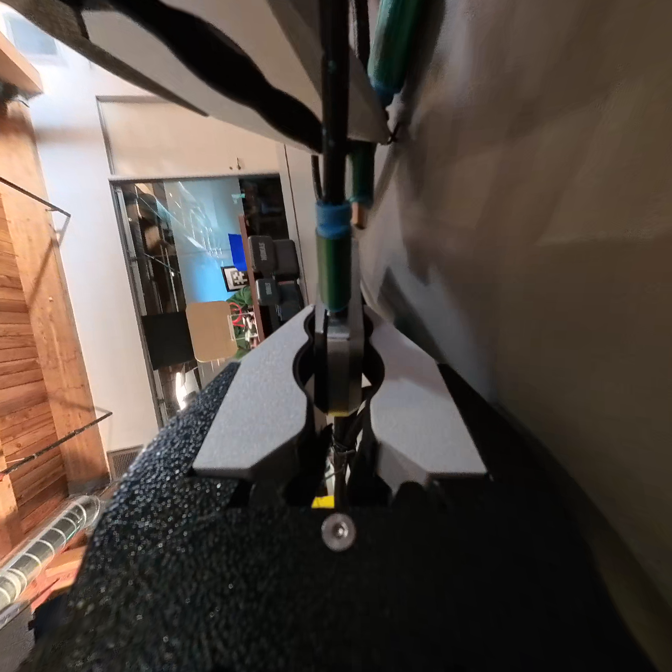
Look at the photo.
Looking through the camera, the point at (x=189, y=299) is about 372.2 cm away.
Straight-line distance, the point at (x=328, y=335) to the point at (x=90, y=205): 468.1 cm.
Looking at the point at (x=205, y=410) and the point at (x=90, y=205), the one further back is the point at (x=90, y=205).
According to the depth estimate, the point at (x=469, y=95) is 8.2 cm from the camera.
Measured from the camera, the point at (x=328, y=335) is 9.4 cm away.
